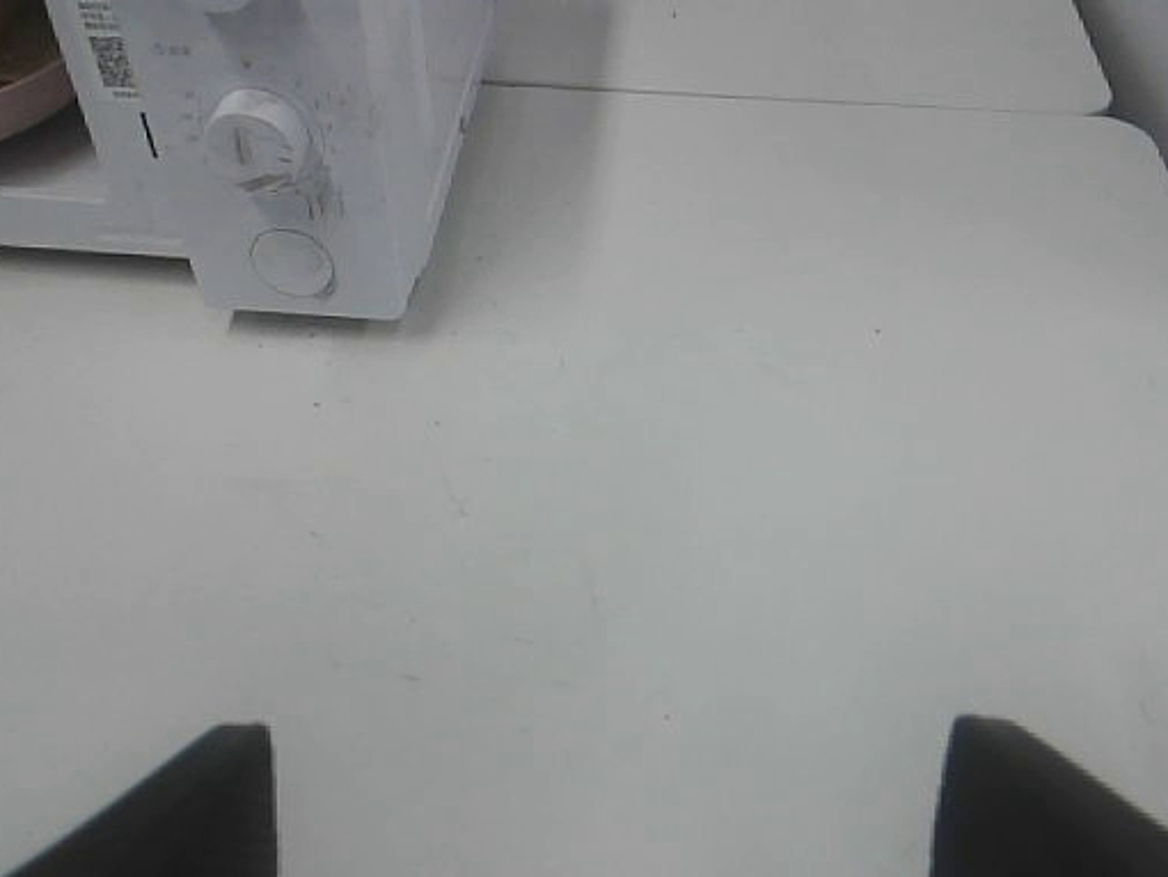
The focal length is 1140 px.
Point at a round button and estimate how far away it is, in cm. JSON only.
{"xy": [294, 264], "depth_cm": 50.7}
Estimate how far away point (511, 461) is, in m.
0.492
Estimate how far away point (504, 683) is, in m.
0.417
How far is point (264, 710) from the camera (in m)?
0.408
